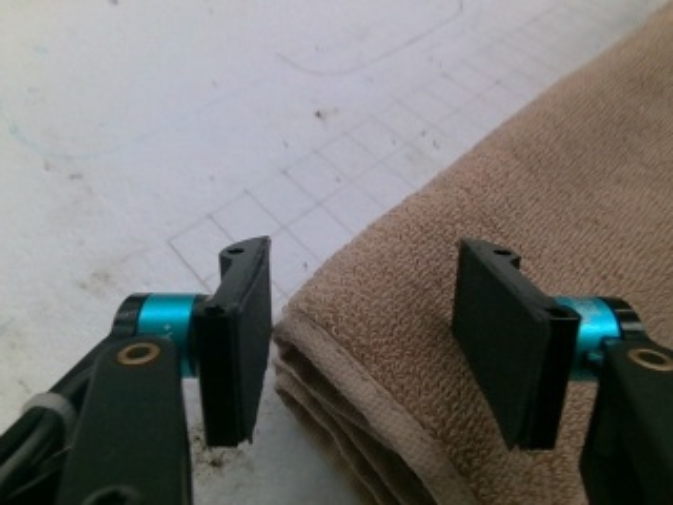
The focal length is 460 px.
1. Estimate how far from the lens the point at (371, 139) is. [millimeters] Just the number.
220
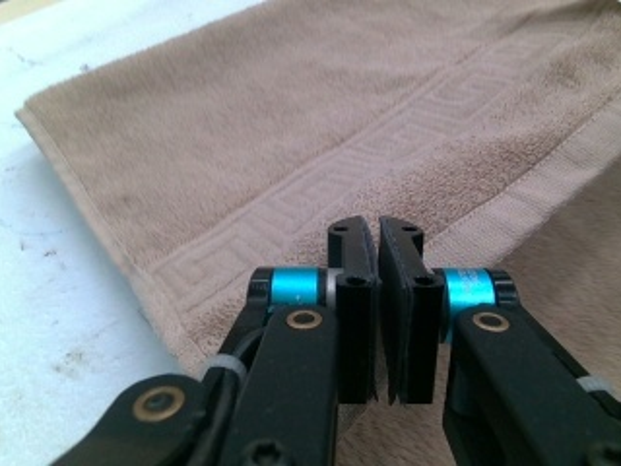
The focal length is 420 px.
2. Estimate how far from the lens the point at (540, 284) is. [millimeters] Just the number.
171
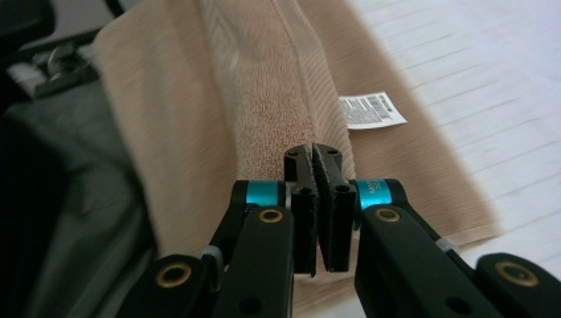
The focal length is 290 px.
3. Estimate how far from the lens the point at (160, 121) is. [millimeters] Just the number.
228
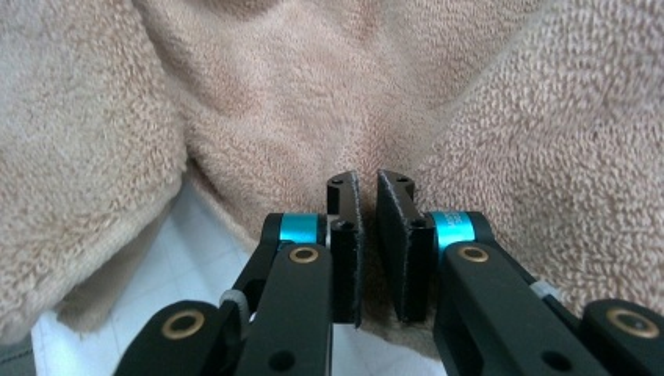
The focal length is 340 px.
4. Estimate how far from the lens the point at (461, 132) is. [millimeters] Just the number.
97
